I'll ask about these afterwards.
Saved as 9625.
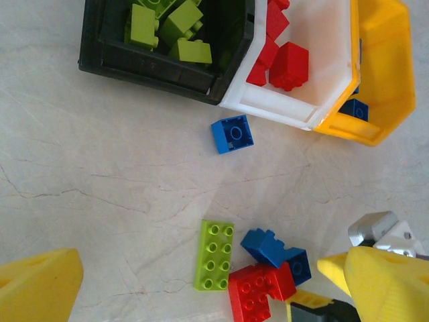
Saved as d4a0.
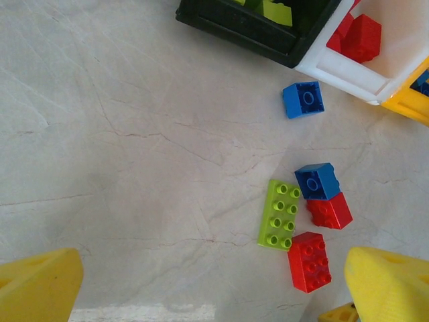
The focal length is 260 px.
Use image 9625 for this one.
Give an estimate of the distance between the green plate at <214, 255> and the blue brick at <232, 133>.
119 mm
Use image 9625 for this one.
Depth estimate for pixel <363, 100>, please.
368 mm
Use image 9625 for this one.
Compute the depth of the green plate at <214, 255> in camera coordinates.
246 mm
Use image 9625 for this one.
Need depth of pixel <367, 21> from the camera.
354 mm
